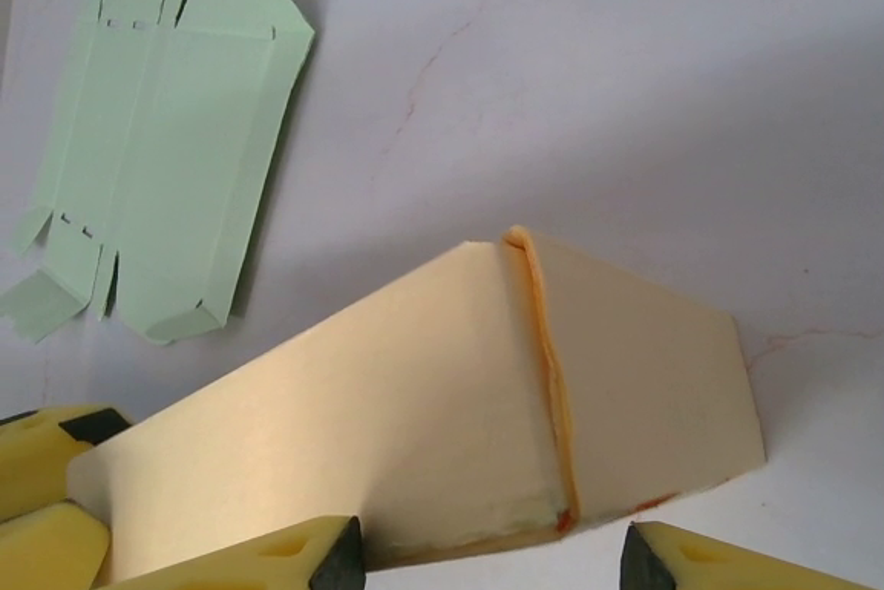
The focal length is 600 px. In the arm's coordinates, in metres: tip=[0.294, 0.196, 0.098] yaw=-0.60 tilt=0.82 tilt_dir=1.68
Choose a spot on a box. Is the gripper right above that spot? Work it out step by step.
Box: pixel (383, 411)
Going straight down, the gripper lands at: (495, 549)
Error right in the image ≈ -0.012 m
Error up in the image ≈ 0.021 m
Image right, in the arm's axes = (cos(yaw), sin(yaw)) = (cos(-0.60), sin(-0.60)) = (0.825, -0.565)
Image up, in the arm's axes = (-sin(yaw), cos(yaw)) = (0.565, 0.825)
Move = error right × image right + error up × image up = -0.012 × (0.825, -0.565) + 0.021 × (0.565, 0.825) = (0.002, 0.024) m
Goal = tip + move = (0.294, 0.196) + (0.002, 0.024) = (0.296, 0.220) m
Distance to move = √(0.002² + 0.024²) = 0.024 m
Lined up (within 0.02 m)? 0.024 ≥ 0.02, so no
